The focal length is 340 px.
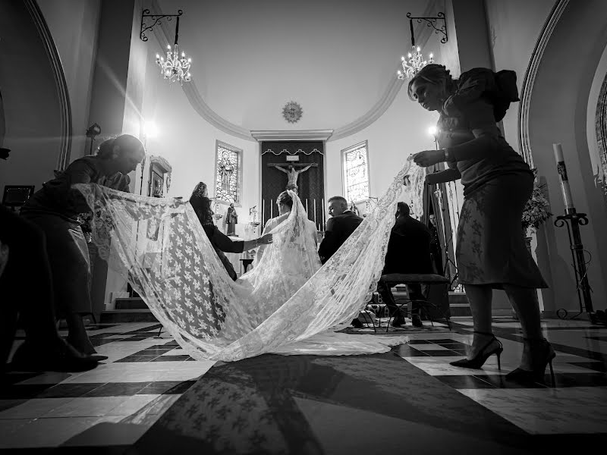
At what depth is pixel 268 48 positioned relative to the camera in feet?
28.7

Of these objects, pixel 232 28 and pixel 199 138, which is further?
pixel 199 138

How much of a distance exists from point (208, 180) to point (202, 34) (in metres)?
3.66

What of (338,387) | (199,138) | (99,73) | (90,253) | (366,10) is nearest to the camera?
(338,387)

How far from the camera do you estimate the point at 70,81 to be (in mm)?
4435

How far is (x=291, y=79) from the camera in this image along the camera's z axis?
995 cm

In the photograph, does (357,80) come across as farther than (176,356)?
Yes

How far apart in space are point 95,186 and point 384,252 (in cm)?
170

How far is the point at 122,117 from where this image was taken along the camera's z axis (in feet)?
16.4

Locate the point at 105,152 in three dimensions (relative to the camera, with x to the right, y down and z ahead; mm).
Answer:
(-1104, -419, 1878)

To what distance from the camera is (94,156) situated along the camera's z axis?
1.92m

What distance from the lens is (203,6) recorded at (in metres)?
7.24

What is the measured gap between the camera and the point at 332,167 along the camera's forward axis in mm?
11549

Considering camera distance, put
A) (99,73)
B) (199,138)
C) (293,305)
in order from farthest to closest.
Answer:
1. (199,138)
2. (99,73)
3. (293,305)

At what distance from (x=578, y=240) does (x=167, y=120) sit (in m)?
7.63

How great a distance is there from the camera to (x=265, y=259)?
2.93 m

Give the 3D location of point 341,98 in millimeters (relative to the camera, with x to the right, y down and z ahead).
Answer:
(1155, -4007, 10591)

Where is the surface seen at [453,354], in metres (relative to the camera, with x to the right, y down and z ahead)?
(0.87, 0.74, 1.99)

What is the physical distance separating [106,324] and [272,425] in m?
4.11

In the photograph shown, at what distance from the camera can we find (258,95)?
10424 mm

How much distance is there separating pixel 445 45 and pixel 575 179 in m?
3.14

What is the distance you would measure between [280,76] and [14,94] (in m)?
6.93

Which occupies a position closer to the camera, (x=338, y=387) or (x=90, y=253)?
(x=338, y=387)
